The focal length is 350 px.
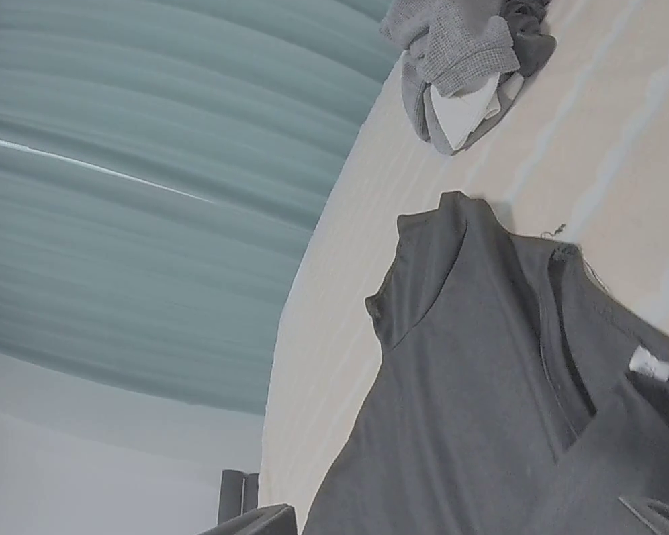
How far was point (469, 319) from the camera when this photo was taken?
0.769 ft

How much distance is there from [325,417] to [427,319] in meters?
0.331

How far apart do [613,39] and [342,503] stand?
0.518 meters

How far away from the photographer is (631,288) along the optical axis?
12.4 centimetres

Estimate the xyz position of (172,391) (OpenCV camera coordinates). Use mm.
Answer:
(-1235, 851, 2482)

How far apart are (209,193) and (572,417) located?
6.008 feet

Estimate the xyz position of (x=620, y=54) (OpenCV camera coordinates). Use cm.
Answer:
(17.8, -16.0, 17.1)

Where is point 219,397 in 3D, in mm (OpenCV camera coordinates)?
(-912, 945, 2590)

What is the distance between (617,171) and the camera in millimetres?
152

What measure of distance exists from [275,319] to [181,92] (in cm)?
130.4

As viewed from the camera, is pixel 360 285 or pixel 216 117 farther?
pixel 216 117

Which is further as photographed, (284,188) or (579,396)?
(284,188)

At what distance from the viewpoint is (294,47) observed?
1.391m

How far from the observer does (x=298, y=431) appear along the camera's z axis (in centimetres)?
69.9

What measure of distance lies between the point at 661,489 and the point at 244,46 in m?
1.732

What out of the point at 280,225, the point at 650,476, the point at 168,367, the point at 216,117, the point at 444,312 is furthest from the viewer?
the point at 168,367

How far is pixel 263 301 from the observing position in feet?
6.863

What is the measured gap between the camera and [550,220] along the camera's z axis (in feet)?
0.638

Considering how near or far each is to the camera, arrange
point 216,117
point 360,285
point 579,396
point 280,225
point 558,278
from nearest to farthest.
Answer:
point 579,396
point 558,278
point 360,285
point 216,117
point 280,225

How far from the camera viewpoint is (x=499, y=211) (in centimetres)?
25.4

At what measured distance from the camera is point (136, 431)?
2210mm

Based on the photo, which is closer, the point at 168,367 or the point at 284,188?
the point at 284,188

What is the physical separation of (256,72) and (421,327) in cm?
150.6
